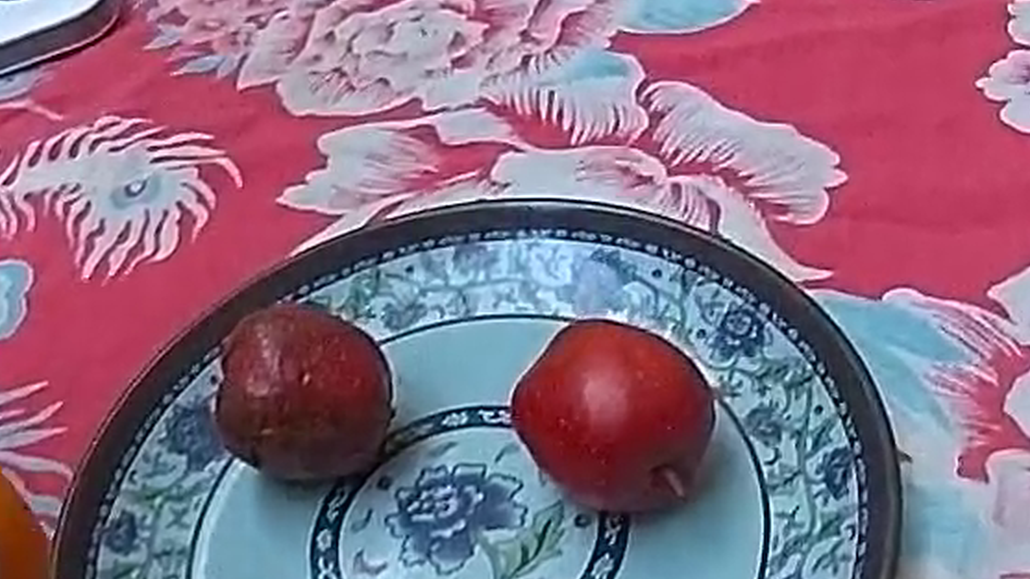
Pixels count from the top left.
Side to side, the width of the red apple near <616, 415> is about 3.2 centimeters.
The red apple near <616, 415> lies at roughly 17.7 centimeters from the camera.
